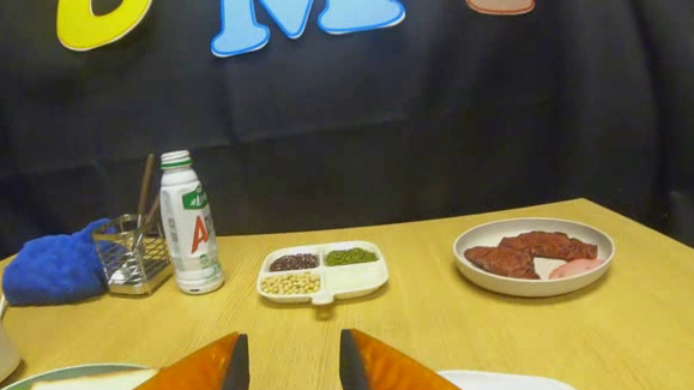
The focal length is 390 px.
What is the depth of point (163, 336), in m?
0.378
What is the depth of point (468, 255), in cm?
43.8
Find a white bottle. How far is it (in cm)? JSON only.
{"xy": [182, 197], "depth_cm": 46.4}
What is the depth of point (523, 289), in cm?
33.1
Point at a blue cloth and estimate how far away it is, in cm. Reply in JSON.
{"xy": [54, 275], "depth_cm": 46.0}
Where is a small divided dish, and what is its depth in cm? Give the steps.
Position in the image: (348, 281)
Opposite edges: (257, 281), (386, 267)
Size in pixels = sqrt((386 - 257)**2 + (281 - 267)**2) = 130 px
Physical size ~ 16.2 cm
Distance from the camera = focal length * physical size / size in pixels = 390 * 16.2 / 130 = 48.6 cm
